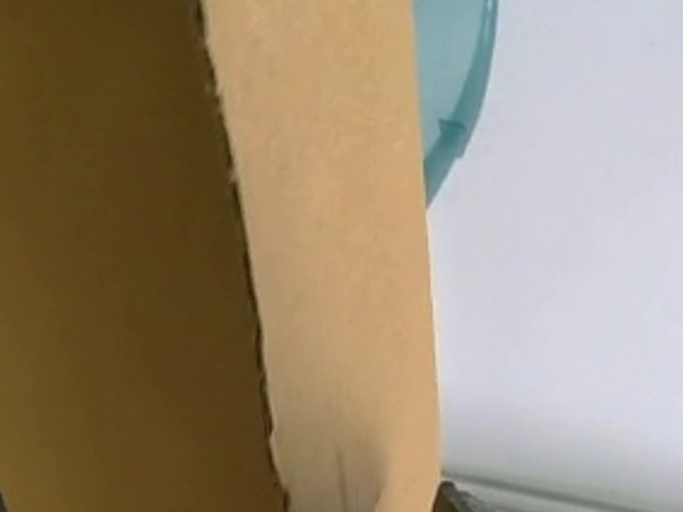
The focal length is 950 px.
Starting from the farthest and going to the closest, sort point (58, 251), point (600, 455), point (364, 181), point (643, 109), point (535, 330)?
point (600, 455) > point (535, 330) > point (643, 109) > point (58, 251) > point (364, 181)

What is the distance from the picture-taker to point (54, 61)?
0.16 meters

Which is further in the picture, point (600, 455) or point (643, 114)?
point (600, 455)

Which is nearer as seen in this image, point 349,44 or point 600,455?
point 349,44

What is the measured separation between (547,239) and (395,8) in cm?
57.2

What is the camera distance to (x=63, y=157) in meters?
0.17

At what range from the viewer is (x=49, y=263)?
0.19 metres

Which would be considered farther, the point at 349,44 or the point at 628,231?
the point at 628,231

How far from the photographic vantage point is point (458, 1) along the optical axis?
56.2cm

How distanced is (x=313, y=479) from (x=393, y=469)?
0.04m

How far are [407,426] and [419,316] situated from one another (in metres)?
0.02

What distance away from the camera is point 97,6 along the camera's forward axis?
0.506 feet

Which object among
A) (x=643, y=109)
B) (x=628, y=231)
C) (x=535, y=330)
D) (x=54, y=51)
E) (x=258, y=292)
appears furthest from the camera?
(x=535, y=330)

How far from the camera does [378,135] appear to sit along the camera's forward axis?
0.13 metres

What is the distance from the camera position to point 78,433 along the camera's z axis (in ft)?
0.72

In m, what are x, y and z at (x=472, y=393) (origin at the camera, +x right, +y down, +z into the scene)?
(0.109, 0.116, 0.803)

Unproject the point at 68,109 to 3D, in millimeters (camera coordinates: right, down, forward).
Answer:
(-48, -26, 167)

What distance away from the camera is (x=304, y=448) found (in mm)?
120

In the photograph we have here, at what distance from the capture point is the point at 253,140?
0.317 ft

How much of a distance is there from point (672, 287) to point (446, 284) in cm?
16.2

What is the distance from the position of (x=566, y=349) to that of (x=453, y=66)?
27.3cm

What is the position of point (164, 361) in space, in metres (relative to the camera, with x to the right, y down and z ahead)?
(-0.037, 0.022, 0.194)

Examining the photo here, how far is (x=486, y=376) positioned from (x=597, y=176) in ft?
0.69
